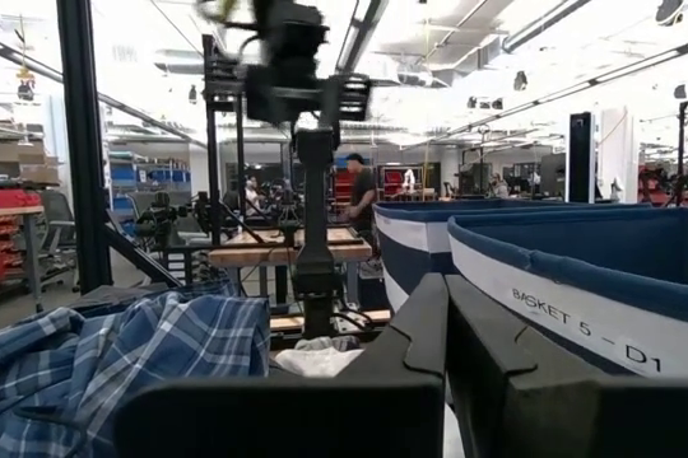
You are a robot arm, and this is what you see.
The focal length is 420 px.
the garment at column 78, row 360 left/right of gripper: Left
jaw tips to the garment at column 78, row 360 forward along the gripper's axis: 10.9 cm
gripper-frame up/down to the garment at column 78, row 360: 10.9 cm down
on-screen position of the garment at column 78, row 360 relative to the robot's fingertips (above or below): Below
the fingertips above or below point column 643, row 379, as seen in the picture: Above
